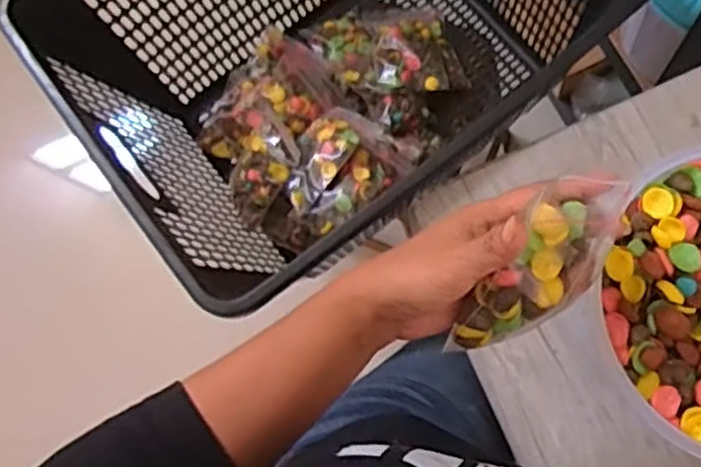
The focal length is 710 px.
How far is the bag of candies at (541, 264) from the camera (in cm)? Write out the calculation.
Edge pixels: (444, 348), (626, 185)
True span ~ 14.3 cm
Span in pixels = sqrt((626 - 444)**2 + (348 - 185)**2) = 244 px
Depth = focal length * true span / span in pixels = 710 * 14.3 / 244 = 41.6 cm
